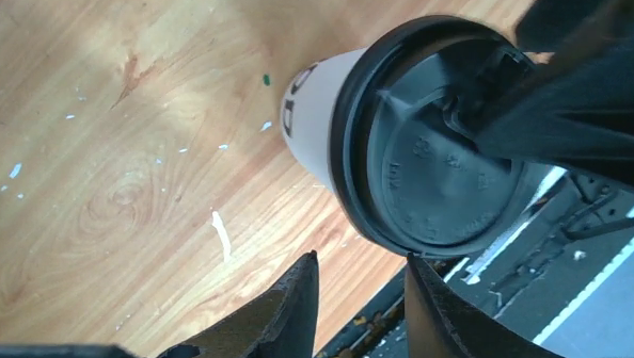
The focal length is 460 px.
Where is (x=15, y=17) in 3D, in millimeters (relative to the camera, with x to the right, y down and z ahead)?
(-135, -72, 227)

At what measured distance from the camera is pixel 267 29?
252 millimetres

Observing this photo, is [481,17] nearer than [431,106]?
No

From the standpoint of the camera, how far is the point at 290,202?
0.934ft

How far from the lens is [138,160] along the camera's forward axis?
0.26 m

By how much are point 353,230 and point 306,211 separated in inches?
1.40

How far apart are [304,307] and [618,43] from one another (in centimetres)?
8.8

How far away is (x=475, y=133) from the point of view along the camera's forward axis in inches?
6.10

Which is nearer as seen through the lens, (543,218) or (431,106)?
(431,106)

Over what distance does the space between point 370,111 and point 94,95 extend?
15.9 cm

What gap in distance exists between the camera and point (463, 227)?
0.17m

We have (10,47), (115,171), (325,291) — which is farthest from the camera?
(325,291)

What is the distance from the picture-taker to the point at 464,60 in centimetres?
15.0

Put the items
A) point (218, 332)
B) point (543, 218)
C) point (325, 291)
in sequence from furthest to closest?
point (543, 218), point (325, 291), point (218, 332)

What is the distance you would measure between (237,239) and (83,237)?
8.2 cm

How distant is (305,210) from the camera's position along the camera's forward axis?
0.948 feet

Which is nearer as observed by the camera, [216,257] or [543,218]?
[216,257]

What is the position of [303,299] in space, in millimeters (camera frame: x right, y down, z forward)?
(-3, 28, 107)

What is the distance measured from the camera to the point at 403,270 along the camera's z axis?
32.5cm

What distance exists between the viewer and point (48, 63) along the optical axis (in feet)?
0.77

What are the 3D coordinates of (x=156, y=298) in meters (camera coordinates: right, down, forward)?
(-0.096, 0.072, 0.284)

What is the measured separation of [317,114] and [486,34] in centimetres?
7.0

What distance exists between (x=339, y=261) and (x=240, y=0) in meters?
0.17
